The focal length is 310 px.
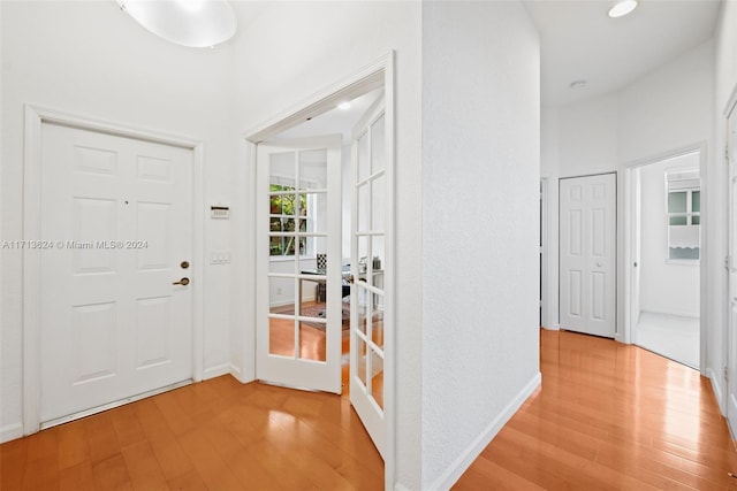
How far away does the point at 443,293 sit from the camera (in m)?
1.48

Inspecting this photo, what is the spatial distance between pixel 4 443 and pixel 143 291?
107 cm

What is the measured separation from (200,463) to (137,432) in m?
0.61

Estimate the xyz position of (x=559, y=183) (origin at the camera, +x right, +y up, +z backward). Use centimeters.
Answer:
(255, 83, -416)

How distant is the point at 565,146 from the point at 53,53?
16.7 feet

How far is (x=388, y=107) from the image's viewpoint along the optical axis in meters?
1.45

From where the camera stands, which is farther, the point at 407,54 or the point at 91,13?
the point at 91,13

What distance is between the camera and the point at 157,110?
7.93 ft

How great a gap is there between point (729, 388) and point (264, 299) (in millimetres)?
3340

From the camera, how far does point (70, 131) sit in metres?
2.11

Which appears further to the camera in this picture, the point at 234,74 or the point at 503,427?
the point at 234,74

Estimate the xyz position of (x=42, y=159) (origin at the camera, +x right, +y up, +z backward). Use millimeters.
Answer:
(-2097, 555, -1999)

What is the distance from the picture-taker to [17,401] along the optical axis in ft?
6.20

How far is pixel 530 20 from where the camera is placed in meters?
2.45

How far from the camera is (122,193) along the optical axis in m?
2.30

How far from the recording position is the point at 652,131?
3.28 metres

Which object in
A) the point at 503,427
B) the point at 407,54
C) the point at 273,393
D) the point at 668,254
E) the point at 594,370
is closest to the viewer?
the point at 407,54

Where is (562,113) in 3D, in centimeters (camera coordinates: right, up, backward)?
(257, 175, -411)

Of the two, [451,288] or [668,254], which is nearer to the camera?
[451,288]

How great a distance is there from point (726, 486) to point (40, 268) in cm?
400

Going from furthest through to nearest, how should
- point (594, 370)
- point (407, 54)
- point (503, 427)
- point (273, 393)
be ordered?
point (594, 370) > point (273, 393) > point (503, 427) > point (407, 54)

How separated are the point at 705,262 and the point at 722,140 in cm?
114

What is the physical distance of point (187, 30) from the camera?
5.35 ft
